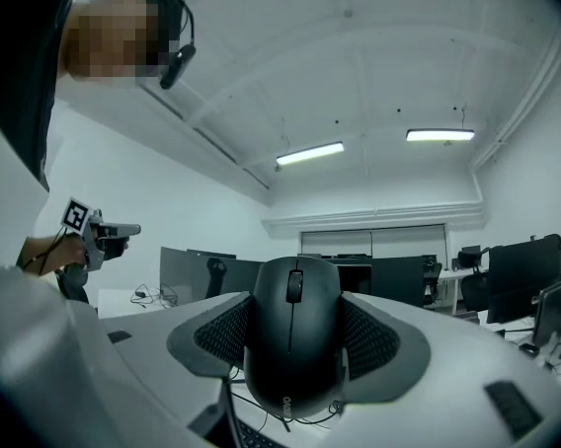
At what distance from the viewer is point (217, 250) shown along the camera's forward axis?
108.29 inches

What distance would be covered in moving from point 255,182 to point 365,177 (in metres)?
2.939

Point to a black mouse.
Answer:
(294, 359)

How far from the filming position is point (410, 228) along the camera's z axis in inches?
110.27

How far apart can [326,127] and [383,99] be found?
1112 millimetres

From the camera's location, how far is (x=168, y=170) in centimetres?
200.5

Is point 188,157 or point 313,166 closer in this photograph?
point 188,157

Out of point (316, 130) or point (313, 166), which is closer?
point (316, 130)

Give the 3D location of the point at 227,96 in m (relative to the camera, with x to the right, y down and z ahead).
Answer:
(-0.839, -1.904, 1.776)

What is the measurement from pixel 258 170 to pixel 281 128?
1.673 metres

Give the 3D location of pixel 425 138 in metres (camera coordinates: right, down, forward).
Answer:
(2.130, -1.277, 1.429)

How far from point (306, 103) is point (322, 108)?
277mm

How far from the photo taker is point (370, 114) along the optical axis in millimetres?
1892

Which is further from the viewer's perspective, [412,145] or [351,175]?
[351,175]

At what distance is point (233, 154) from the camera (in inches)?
130.57

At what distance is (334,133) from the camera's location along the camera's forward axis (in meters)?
2.405

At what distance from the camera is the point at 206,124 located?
2.535 meters

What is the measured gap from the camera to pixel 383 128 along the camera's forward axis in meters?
1.953
